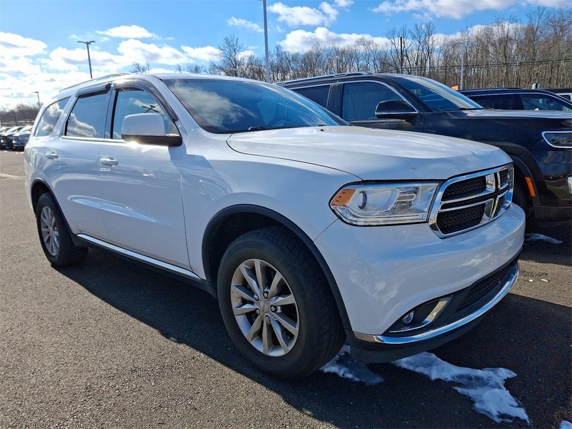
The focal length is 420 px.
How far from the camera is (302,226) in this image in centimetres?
202

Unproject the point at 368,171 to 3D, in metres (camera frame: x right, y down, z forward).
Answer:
(0.39, -0.20, 1.96)

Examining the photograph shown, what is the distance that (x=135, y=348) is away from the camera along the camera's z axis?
2797mm

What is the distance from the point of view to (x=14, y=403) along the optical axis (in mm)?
2281

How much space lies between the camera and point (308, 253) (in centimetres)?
209

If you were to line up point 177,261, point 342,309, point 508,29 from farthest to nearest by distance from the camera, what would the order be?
point 508,29 > point 177,261 > point 342,309

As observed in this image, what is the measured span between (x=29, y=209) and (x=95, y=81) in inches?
204

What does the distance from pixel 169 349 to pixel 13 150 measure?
3801 centimetres

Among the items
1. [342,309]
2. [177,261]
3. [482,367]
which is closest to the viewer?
[342,309]

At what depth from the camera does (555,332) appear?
281 centimetres

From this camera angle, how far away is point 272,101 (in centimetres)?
342

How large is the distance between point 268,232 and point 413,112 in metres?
3.29

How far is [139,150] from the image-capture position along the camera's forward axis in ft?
9.89

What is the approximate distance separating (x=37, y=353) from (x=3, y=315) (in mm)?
877

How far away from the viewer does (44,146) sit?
431 cm

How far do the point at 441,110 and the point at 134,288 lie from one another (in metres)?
3.88

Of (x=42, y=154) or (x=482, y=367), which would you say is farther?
(x=42, y=154)

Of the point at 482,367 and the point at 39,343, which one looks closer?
the point at 482,367

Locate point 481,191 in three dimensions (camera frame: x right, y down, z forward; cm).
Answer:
(107, -12, 228)

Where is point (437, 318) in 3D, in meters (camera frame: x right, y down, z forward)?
(0.73, 0.50, 2.01)

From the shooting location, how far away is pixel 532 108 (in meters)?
8.74

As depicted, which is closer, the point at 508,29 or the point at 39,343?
the point at 39,343

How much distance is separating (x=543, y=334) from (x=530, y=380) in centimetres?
62
